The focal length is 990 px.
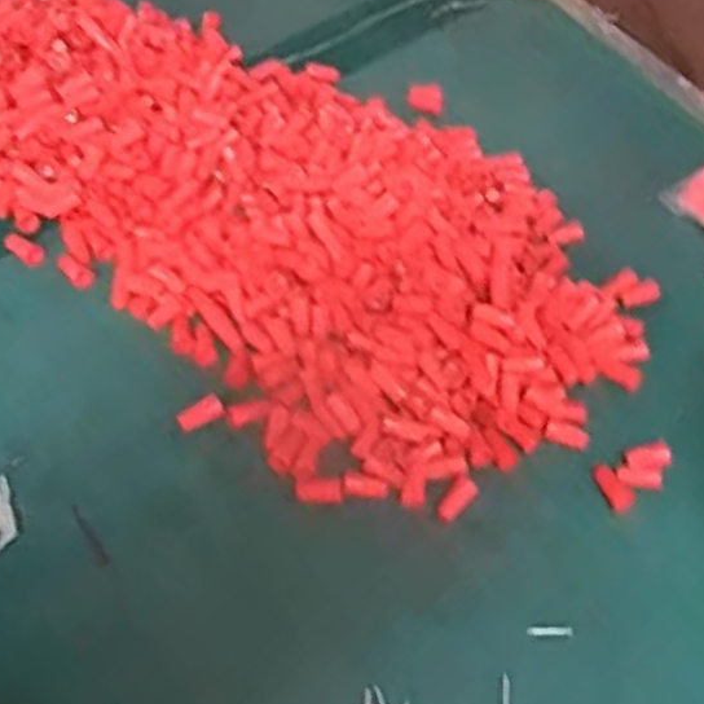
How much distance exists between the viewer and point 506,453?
50.1 cm

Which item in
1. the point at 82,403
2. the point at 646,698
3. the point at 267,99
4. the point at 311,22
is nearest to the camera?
the point at 646,698

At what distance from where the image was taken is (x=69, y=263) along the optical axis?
1.885 feet

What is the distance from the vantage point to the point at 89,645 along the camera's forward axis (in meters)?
0.443

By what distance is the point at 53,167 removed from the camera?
0.606 meters

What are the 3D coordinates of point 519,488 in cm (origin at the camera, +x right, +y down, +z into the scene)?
(8.3, 6.8, 49.0)

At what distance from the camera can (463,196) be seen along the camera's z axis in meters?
0.592

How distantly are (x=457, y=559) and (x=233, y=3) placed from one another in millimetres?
489

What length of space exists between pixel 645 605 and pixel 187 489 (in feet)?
0.733

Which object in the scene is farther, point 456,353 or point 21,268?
point 21,268

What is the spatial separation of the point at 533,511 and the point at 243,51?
1.335 ft

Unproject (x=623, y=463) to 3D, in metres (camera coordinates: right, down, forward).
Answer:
(0.137, 0.057, 0.496)

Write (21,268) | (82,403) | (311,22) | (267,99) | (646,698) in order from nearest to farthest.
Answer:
(646,698) < (82,403) < (21,268) < (267,99) < (311,22)

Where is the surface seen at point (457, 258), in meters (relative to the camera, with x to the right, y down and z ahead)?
(0.058, -0.051, 0.537)

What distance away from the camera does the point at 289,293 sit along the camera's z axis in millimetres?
544

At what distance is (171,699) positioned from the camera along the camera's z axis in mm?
432

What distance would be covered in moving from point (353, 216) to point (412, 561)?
198 millimetres

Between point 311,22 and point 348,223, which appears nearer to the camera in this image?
point 348,223

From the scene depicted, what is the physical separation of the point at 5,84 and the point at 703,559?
0.494m

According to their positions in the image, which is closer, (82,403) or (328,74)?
(82,403)

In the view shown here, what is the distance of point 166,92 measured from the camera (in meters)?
0.626

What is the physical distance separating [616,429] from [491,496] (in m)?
0.080

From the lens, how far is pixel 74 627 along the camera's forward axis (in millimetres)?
448
